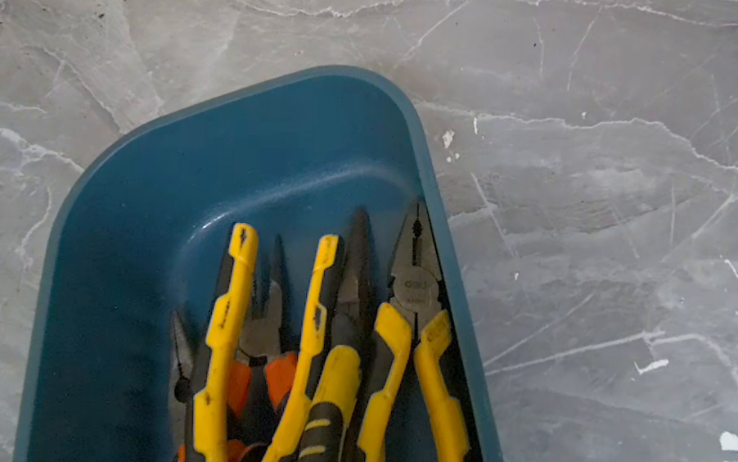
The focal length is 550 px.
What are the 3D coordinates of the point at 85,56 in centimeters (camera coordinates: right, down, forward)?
(-19.0, -11.4, 42.1)

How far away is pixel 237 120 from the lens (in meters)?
0.275

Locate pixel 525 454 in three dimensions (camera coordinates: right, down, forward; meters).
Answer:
(0.066, 0.086, 0.221)

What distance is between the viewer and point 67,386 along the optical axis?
24.4cm

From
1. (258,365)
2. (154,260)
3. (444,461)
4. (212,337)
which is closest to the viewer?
(444,461)

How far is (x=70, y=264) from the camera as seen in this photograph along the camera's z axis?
0.262 meters

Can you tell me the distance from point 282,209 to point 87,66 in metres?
0.204

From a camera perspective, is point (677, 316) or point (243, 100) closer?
point (677, 316)

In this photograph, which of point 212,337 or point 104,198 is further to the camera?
point 104,198

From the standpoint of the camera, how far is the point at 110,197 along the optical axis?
28.0cm

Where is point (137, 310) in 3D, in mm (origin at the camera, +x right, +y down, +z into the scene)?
(-105, 34, 289)

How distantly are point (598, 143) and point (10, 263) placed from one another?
33.6 cm

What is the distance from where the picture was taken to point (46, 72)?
16.76 inches

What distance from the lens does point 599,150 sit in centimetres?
26.2

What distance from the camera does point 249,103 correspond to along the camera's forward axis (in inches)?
10.50

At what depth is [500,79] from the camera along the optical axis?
0.985ft

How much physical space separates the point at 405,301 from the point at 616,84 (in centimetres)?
15.8

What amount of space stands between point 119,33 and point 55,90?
55mm

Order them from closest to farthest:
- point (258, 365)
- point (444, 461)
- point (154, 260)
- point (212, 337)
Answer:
point (444, 461), point (212, 337), point (258, 365), point (154, 260)

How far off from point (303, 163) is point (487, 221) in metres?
0.101

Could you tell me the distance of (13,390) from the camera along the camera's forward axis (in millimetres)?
322

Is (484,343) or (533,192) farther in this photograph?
(533,192)

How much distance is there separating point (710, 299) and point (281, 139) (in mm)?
215
